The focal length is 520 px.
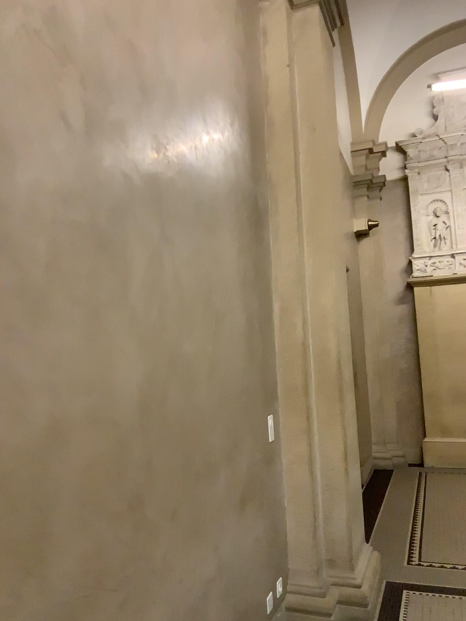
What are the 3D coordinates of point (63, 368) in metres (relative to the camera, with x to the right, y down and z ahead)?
(-0.44, 0.16, 1.34)

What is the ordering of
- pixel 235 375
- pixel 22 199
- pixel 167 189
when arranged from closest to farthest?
pixel 22 199
pixel 167 189
pixel 235 375

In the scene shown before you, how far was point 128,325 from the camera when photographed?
1661 mm

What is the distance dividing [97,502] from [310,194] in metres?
2.46

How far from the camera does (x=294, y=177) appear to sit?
3307 millimetres

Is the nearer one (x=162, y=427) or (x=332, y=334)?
(x=162, y=427)

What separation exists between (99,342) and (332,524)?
239 cm

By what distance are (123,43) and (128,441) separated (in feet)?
4.36

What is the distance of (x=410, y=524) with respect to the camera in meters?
4.62

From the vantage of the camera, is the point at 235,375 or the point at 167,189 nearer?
the point at 167,189

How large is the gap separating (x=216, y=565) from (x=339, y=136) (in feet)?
9.10

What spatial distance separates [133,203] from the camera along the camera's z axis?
1.75 meters

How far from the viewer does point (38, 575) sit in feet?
3.95

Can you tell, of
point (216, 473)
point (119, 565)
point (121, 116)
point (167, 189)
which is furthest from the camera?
point (216, 473)

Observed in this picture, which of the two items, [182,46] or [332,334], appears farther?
[332,334]

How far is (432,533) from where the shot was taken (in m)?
4.42

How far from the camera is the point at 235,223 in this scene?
271 centimetres

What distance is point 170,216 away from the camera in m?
2.00

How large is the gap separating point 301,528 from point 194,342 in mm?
1631

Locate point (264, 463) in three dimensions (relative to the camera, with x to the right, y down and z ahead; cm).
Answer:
(17, 88, 293)

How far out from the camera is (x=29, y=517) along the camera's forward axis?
1188mm

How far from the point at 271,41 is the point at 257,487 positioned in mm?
2745

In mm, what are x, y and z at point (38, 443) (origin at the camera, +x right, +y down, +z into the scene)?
(-465, 323, 1235)
